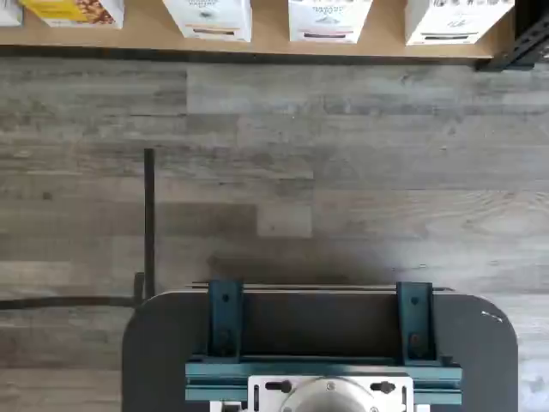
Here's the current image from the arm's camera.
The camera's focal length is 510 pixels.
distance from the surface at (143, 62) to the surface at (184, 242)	36 centimeters
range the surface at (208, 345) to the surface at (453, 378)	29 centimeters
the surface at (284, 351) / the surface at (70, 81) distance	68 centimeters
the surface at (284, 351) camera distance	67 centimeters
